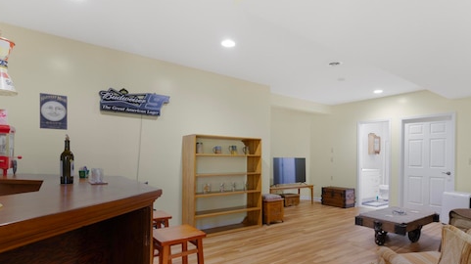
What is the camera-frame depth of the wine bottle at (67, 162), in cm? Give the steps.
Edges: (66, 134), (66, 184)
Real size across the line of sight ≈ 31.5 cm
Apparent size = 184 − 134 = 50 px
Focal length ≈ 270 px
Distance from the camera = focal length × real size / apparent size = 270 × 31.5 / 50 = 170.1 cm
